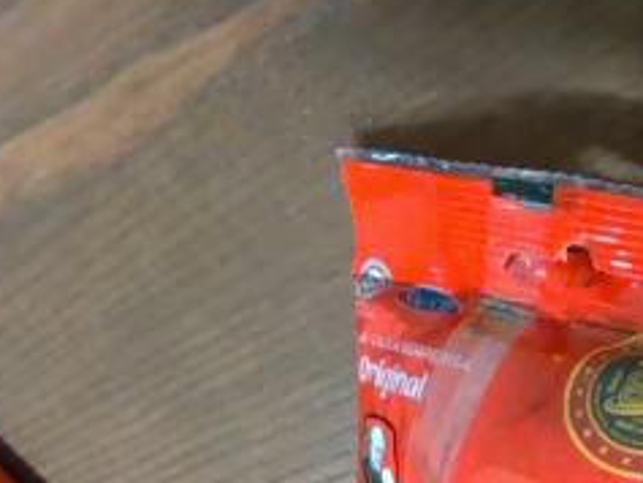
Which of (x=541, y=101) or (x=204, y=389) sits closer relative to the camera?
(x=541, y=101)

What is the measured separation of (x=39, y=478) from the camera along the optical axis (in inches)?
9.56

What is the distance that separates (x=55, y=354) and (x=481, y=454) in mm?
140

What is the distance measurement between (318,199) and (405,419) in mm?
70

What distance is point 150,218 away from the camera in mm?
220

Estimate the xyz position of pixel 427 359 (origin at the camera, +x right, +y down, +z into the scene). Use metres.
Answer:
(0.018, 0.020, 0.145)

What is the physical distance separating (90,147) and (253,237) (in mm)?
48

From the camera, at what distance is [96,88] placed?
8.76 inches

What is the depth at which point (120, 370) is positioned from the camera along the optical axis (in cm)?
22.8

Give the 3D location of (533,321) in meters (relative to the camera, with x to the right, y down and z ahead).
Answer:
(0.034, 0.013, 0.136)

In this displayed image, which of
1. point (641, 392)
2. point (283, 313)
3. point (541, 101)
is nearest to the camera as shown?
point (641, 392)

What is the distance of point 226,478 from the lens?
0.719 ft

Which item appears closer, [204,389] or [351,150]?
[351,150]

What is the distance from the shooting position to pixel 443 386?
0.14 metres

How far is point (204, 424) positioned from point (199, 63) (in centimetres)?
8.6

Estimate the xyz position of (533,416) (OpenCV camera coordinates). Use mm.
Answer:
(32, 26, 129)

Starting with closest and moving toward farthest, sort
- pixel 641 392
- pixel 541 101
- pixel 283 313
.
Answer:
pixel 641 392 < pixel 541 101 < pixel 283 313

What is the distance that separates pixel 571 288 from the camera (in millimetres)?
133

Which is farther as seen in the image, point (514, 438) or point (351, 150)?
point (351, 150)

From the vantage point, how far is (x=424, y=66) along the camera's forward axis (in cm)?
18.8

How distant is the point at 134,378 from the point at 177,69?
77 millimetres

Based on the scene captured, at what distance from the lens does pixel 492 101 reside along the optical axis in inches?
7.20

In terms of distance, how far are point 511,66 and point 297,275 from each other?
0.07 meters
